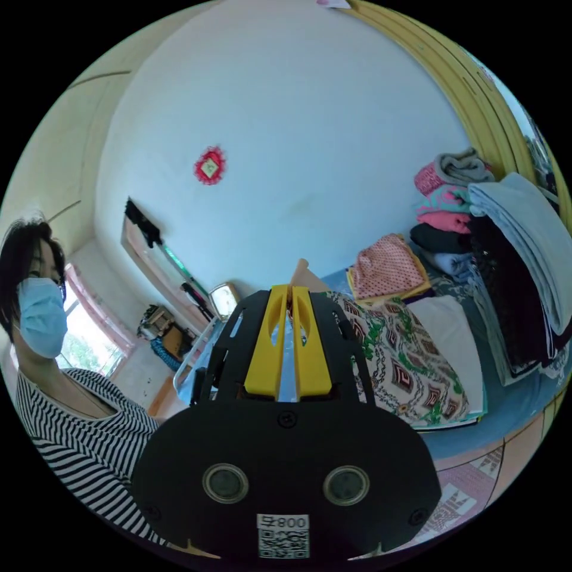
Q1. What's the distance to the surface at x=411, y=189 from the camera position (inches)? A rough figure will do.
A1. approx. 33 in

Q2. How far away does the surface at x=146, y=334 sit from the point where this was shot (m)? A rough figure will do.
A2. approx. 2.85 m

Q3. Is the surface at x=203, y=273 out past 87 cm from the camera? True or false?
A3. true

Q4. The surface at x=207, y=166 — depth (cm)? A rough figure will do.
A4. approx. 117 cm

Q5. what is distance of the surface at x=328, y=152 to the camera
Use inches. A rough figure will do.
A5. approx. 35 in

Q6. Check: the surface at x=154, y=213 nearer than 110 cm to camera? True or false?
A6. false

